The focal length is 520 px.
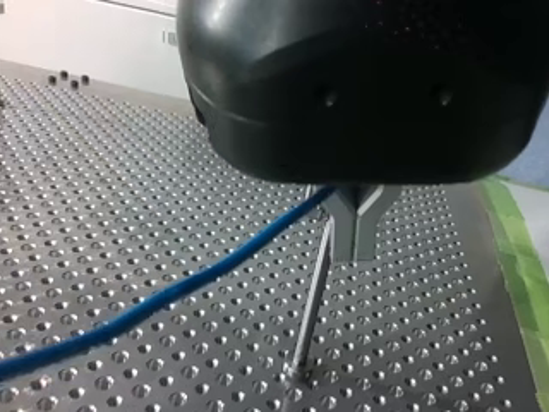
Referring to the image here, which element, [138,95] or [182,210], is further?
[138,95]

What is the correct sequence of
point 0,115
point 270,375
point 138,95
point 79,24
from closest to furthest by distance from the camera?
point 270,375, point 0,115, point 138,95, point 79,24

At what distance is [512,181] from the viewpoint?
2.307ft

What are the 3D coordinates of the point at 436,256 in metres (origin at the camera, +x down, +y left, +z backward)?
(0.045, -0.145, -0.457)

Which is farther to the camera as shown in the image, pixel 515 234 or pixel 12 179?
pixel 515 234

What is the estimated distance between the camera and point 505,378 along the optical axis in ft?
1.081

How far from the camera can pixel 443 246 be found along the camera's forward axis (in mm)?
477

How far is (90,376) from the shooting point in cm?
28.6

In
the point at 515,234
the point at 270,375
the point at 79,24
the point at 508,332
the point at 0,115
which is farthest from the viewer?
the point at 79,24

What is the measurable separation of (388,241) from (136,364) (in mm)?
257

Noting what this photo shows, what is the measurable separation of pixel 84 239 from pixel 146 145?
7.81 inches

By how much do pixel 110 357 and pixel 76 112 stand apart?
1.318ft

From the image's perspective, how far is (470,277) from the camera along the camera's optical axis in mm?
437

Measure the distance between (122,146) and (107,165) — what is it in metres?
0.051

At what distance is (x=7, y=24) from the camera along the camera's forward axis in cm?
119.9

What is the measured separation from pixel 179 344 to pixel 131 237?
4.90 inches

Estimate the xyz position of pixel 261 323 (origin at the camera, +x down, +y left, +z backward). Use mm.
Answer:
(78, 8, -343)

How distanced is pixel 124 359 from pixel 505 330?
0.879ft

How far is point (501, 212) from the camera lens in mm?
573

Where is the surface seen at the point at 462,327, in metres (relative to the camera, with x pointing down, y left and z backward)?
(0.089, -0.138, -0.372)

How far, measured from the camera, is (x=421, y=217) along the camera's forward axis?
20.68 inches

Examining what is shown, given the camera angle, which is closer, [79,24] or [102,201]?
[102,201]

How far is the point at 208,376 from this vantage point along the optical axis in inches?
11.65
